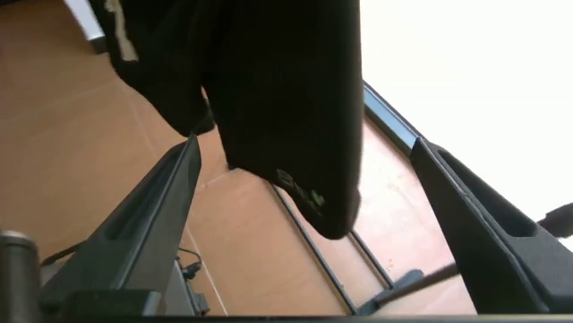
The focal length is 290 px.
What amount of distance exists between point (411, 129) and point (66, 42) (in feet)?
6.51

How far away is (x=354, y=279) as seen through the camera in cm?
104.5

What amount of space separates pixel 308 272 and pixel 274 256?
0.455 ft

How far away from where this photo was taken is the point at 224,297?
1.02 m

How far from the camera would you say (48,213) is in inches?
44.26

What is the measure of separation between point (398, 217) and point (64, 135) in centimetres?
152.9

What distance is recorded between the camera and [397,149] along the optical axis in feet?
4.36

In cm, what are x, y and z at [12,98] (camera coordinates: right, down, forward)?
(-138.2, -32.0, 144.9)

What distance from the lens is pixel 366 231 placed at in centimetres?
113.2

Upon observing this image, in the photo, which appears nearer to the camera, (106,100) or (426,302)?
(426,302)

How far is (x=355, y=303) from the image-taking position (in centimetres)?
100.6

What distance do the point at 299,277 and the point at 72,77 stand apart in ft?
5.11

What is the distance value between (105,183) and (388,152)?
1.24 m

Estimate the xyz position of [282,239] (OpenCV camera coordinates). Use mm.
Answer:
(-12, 300, 1124)

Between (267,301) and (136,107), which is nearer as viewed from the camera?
(267,301)

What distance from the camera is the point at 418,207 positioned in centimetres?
118.0

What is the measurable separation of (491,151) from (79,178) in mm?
1743

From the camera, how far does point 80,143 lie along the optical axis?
1313 millimetres

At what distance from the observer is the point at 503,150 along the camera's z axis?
3.825 ft

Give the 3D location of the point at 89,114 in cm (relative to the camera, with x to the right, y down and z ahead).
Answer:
(-96.0, -23.1, 140.8)
